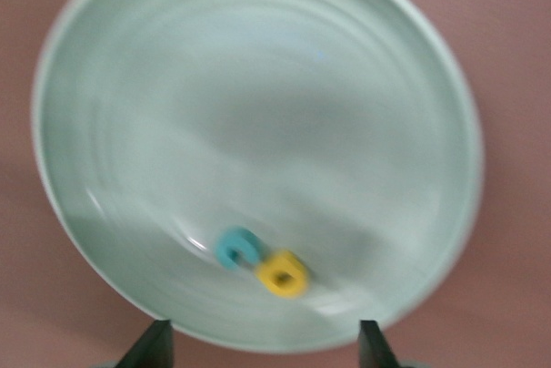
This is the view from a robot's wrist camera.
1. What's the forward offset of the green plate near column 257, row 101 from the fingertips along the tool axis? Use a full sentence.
Along where the gripper points, the separation between its tips and the green plate near column 257, row 101 is 7mm.
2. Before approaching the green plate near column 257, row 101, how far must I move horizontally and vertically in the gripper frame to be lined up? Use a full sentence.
To line the gripper up with the green plate near column 257, row 101 in its own frame, it should move 4mm left and 106mm up.
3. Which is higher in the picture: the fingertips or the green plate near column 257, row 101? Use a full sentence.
In the picture, the green plate near column 257, row 101 appears higher than the fingertips.
